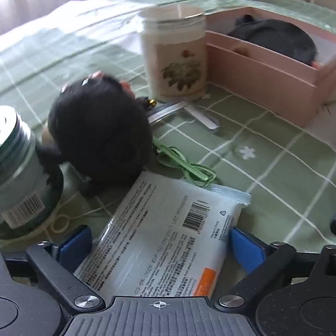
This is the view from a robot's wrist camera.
1. Ranking the black plush toy at pixel (100,135) and the tall cream jar at pixel (178,57) by distance from the camera, which comes out farther? Answer in a sentence.
The more distant is the tall cream jar.
2. what is distance of the soft white wipes pack at pixel (158,236) to the camera
Tell me briefly.
14.4 centimeters or so.
3. So how much further back is the pink box at pixel (282,66) than the green-lidded jar at pixel (1,178), then? Tell me briefly.
8.3 centimeters more distance.
4. Does the gap between the lens and pixel (207,251) exceed 27 centimeters? Write 1 for yes and 0 for no.
0
5. Has pixel (181,262) got more than 6.4 centimeters of space between it and the camera? Write 1 for yes and 0 for no.
1
6. I need the actual distance from the green-lidded jar at pixel (1,178) to the soft white wipes pack at pixel (158,236), not the on-screen one. Tell me briefly.
About 10.4 centimeters, straight-line.
7. What's the range from the camera to pixel (22,47)? Tell me briefly.
About 53.5 centimeters.
